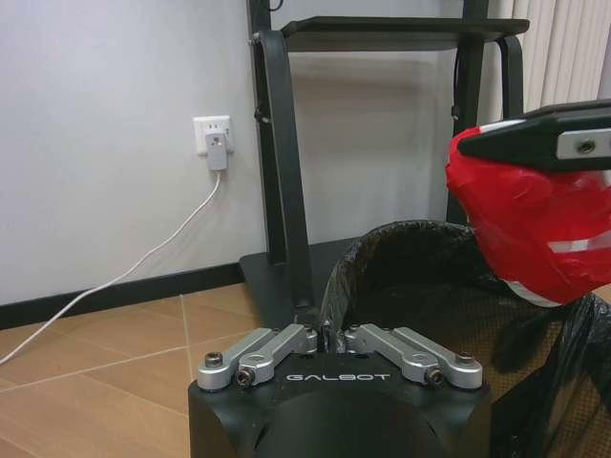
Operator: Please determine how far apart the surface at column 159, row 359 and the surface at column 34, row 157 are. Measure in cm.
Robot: 49.8 cm
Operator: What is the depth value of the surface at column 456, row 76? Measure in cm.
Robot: 93.8 cm
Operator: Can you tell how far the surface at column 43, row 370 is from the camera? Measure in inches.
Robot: 28.5 in
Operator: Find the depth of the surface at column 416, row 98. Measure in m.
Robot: 1.045 m
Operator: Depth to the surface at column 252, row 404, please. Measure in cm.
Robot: 12.2 cm
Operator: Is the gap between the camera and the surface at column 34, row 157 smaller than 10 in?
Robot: no
